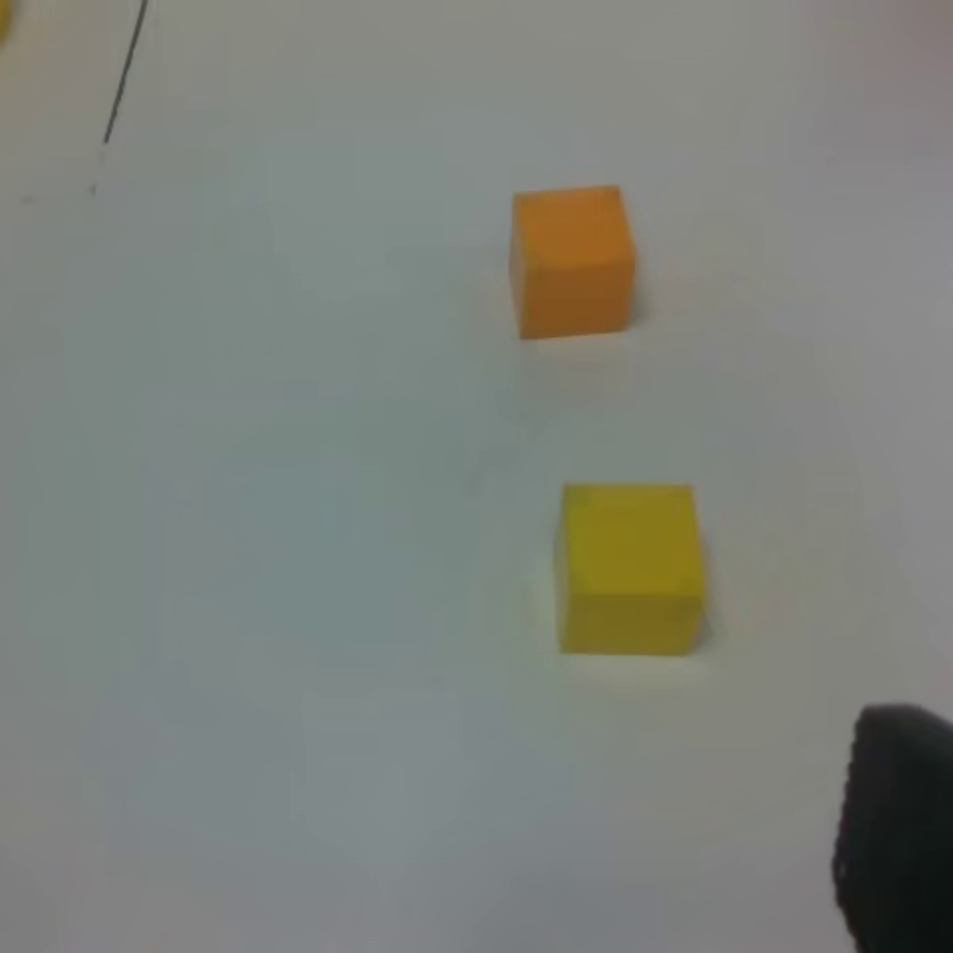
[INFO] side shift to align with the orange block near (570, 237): 3.7 inches right
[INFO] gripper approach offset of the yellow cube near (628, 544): 8.3 inches
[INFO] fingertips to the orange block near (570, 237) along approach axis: 12.8 inches
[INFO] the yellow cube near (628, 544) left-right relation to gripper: right
